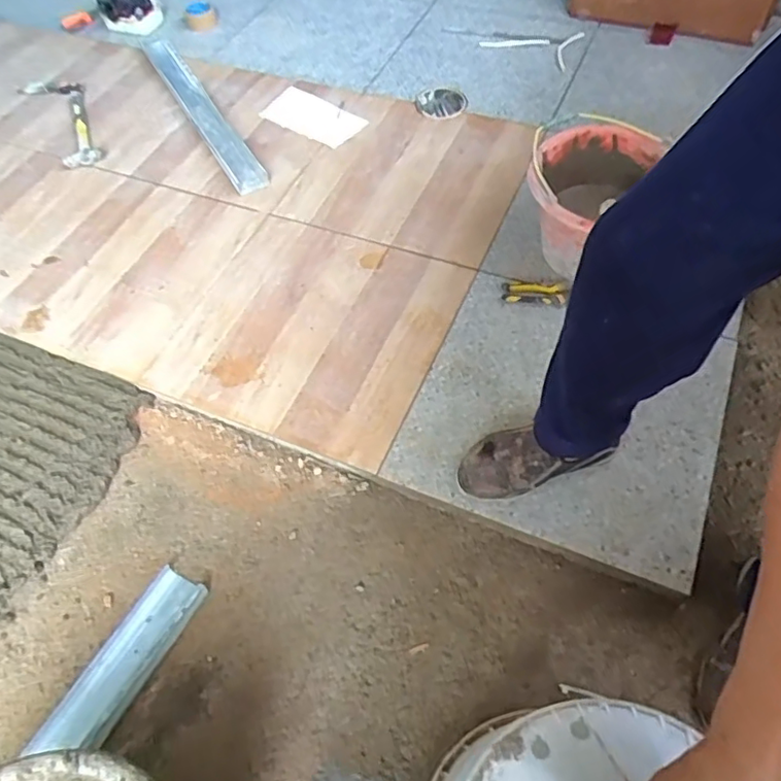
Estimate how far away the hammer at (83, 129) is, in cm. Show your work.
Edges: (80, 89), (73, 168)
Actual size across the view ≈ 18.9 cm
Apparent size = sqrt((80 - 73)^2 + (168 - 89)^2) = 79 px
Focal length ≈ 610 px
Distance = focal length * actual size / apparent size = 610 * 18.9 / 79 = 145.9 cm
